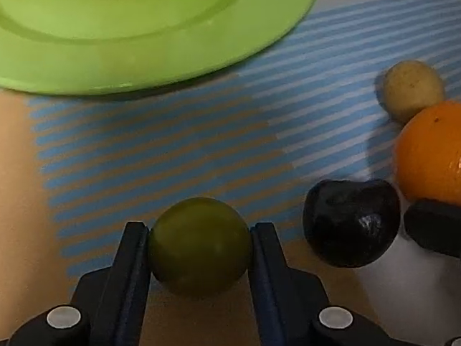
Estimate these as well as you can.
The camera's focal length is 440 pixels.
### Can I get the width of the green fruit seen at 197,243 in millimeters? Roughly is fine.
27 mm

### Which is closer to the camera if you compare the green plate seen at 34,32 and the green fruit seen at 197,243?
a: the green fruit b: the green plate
a

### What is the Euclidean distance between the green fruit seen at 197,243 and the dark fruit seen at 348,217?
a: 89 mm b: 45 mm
b

